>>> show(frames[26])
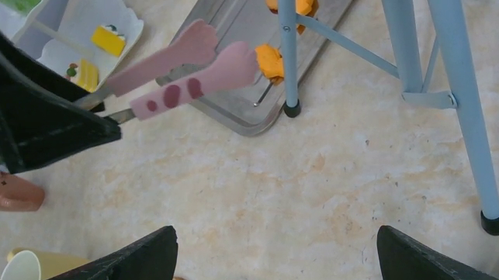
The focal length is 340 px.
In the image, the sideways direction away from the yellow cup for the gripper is right.
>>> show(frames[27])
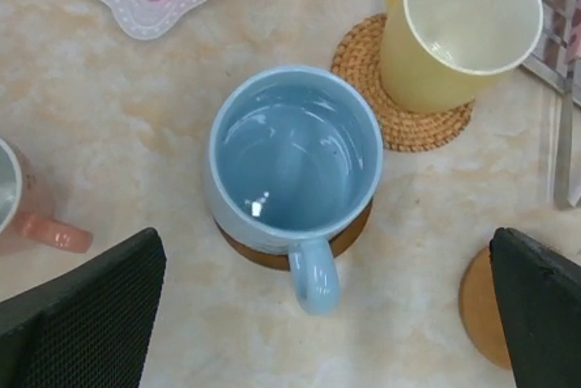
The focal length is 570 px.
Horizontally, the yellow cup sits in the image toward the right.
